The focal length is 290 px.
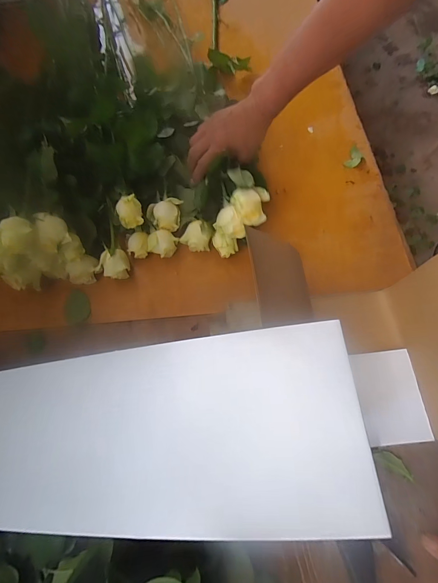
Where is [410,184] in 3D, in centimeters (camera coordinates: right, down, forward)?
(97.0, -54.6, 147.9)

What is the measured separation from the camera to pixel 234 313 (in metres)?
0.447

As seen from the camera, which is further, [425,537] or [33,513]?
[425,537]

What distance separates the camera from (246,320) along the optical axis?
442mm

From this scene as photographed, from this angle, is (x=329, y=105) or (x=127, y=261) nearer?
(x=127, y=261)

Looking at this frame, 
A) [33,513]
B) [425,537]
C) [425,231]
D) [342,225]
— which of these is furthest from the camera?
[425,231]

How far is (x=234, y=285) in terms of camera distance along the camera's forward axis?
0.478 meters

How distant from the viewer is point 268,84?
0.408 metres

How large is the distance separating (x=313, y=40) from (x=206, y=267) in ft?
1.087

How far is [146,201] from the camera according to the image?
1.651 ft

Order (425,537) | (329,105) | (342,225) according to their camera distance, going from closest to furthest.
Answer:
(425,537), (342,225), (329,105)

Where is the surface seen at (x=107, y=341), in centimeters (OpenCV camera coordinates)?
(-17.3, 7.7, 45.1)

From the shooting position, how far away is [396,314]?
0.428 meters

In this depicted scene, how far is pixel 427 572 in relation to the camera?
1.156 feet

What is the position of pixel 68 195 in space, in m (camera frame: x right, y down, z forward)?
(-0.228, -0.145, 0.442)

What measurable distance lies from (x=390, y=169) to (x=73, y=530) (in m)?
1.812

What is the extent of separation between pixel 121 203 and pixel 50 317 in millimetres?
213

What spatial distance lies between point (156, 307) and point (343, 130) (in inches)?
20.58

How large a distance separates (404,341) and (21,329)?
57.8cm

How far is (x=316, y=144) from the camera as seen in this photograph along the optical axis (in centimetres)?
59.2

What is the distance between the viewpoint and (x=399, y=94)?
1645mm

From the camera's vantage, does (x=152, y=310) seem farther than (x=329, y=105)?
No

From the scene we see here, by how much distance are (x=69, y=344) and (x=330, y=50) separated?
543mm
